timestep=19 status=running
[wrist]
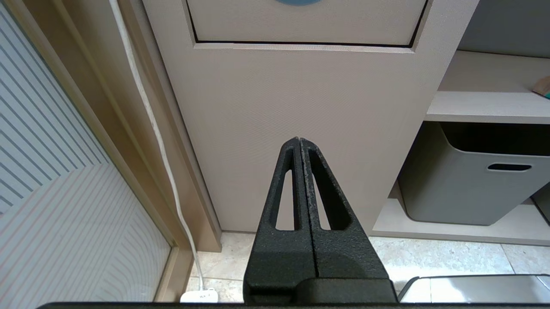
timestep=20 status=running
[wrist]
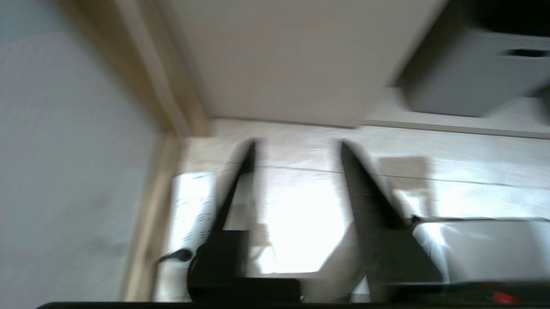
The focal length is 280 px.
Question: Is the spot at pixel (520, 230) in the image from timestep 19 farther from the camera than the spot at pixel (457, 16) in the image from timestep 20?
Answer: Yes.

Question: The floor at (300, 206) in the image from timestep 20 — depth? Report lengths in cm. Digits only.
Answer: 71.8

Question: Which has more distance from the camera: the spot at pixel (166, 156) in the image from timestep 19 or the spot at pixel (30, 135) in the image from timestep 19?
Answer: spot at pixel (166, 156) in the image from timestep 19

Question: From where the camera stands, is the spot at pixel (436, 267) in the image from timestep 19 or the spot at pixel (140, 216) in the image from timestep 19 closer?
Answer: spot at pixel (140, 216) in the image from timestep 19

